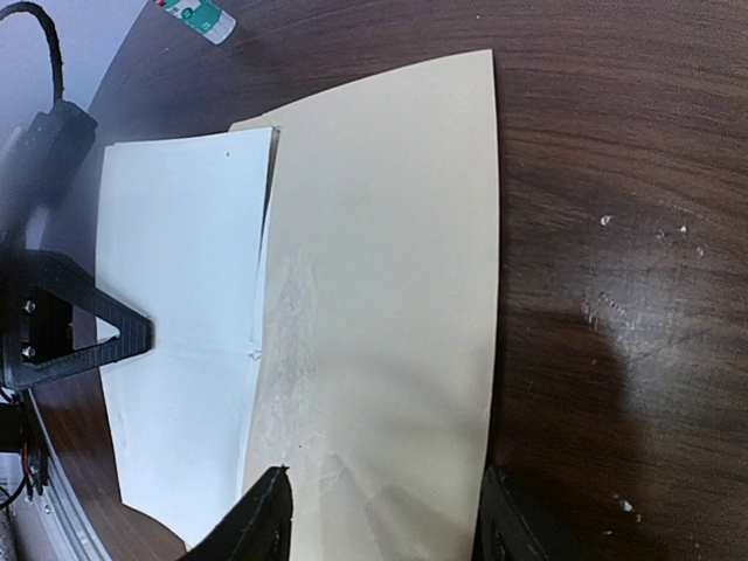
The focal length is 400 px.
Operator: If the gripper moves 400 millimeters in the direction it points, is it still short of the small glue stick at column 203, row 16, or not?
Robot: no
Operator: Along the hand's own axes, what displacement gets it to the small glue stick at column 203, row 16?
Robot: It's 4.8 inches to the left, 6.5 inches up and 7.9 inches forward.
